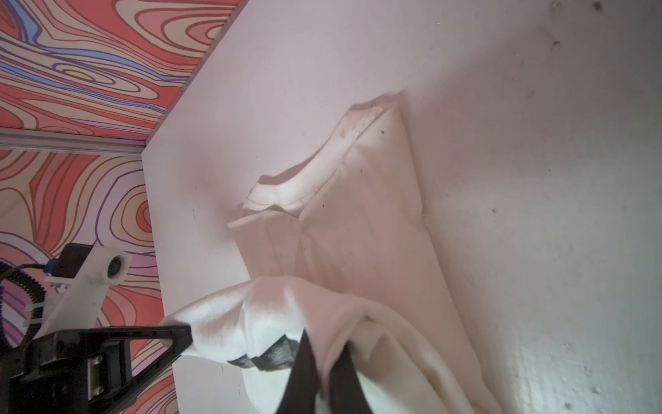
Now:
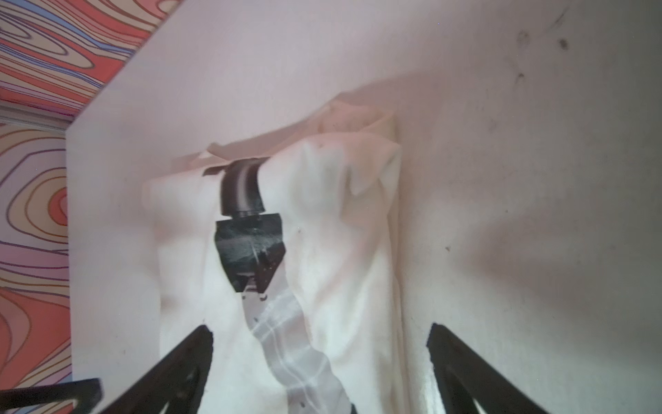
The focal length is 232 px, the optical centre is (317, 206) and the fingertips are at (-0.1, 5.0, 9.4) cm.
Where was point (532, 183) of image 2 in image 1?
[573, 141]
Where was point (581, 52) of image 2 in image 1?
[616, 12]
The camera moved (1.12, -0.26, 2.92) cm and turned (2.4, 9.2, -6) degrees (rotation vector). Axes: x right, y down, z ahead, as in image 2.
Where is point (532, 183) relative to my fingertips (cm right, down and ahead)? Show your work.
In image 1: (573, 141)
Lens distortion: small
Without the rotation = (573, 141) rotated by (-2.4, -9.2, 6) degrees = (505, 181)
Parallax in x = 505 − 532 = -27 px
Pixels from centre = 505 − 317 = 188 px
Depth = (focal length × move right − pixels from centre × move ahead) / parallax = (232 × 1.12 − 188 × 2.92) / (-27) = (259.84 − 548.96) / (-27) = -289.12 / (-27) = 10.7 cm
Right of the camera = (x − centre x) × depth / focal length = (532 − 317) × 10.7 / 232 = 9.9 cm
Down from the camera = (y − centre y) × depth / focal length = (183 − 206) × 10.7 / 232 = -1.1 cm
From the fingertips = (right, down, depth) − fingertips = (9.9, -1.1, 10.7) − (-0.1, 5.0, 9.4) = (10.0, -6.1, 1.3) cm
Between the fingers? no
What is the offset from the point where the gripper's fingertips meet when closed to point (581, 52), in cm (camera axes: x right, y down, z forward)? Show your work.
In image 1: (616, 12)
Lens distortion: small
Without the rotation = (616, 12) rotated by (-2.4, -9.2, 6) degrees = (541, 82)
Parallax in x = 541 − 581 = -40 px
Pixels from centre = 541 − 317 = 224 px
Depth = (focal length × move right − pixels from centre × move ahead) / parallax = (232 × 1.12 − 224 × 2.92) / (-40) = (259.84 − 654.08) / (-40) = -394.24 / (-40) = 9.9 cm
Right of the camera ≈ 11.3 cm
Down from the camera ≈ -6.1 cm
From the fingertips = (right, down, depth) − fingertips = (11.3, -6.1, 9.9) − (-0.1, 5.0, 9.4) = (11.4, -11.1, 0.5) cm
Between the fingers? no
